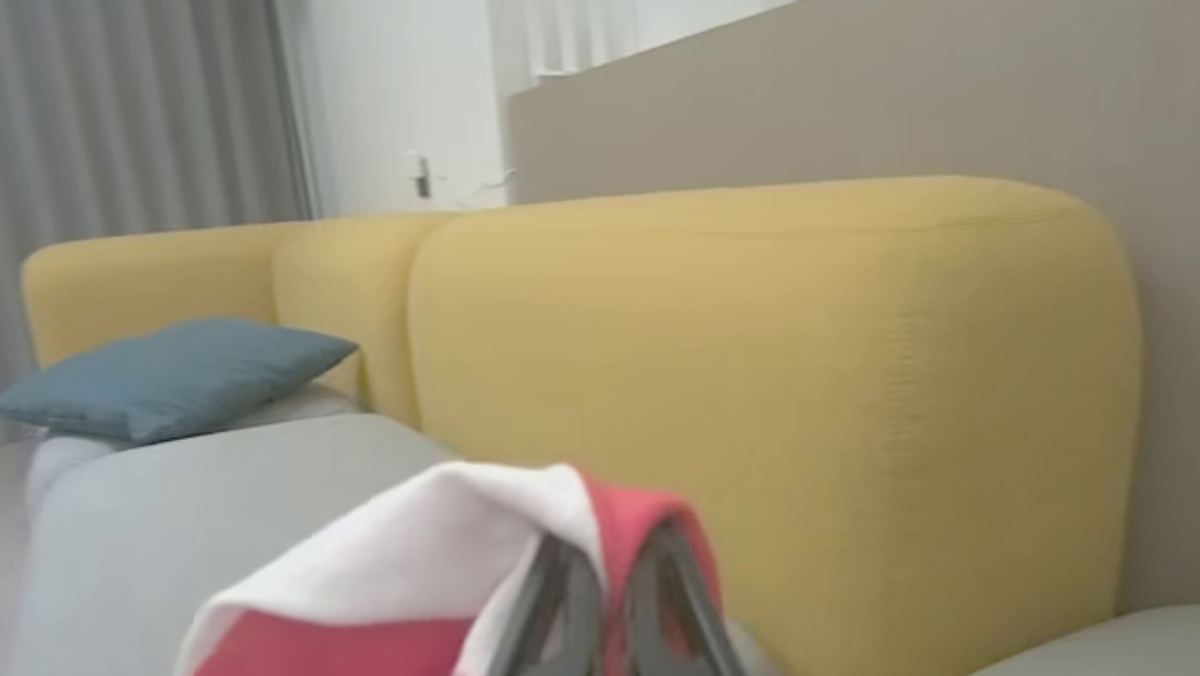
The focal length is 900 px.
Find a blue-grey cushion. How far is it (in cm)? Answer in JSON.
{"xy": [159, 386], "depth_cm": 150.3}
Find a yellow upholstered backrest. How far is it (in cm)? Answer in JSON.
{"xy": [833, 355], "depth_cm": 65.8}
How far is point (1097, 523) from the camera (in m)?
0.749
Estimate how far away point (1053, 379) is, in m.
0.677
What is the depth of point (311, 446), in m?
1.321
